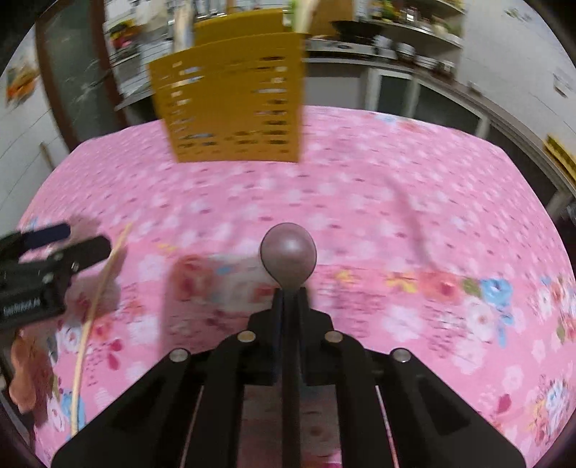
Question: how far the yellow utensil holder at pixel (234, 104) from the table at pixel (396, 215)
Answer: 17.2 centimeters

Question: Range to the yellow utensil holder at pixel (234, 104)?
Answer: 17.4 centimeters

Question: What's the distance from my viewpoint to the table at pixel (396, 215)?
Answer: 16.5 centimeters

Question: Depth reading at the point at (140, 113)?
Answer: 72.2 centimeters

